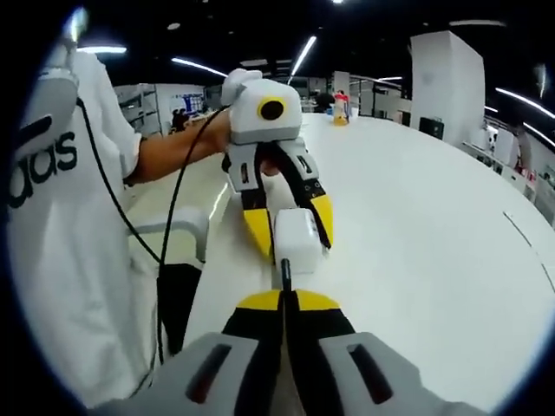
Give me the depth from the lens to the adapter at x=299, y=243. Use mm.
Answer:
136mm
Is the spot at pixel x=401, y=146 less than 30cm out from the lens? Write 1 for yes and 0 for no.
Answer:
0
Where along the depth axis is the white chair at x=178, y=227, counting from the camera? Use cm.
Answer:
35.2cm
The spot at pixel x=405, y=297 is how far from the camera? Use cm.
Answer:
11.8cm
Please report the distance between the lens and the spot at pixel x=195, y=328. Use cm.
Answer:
10.4cm
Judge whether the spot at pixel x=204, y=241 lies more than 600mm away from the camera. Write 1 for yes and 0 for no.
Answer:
0
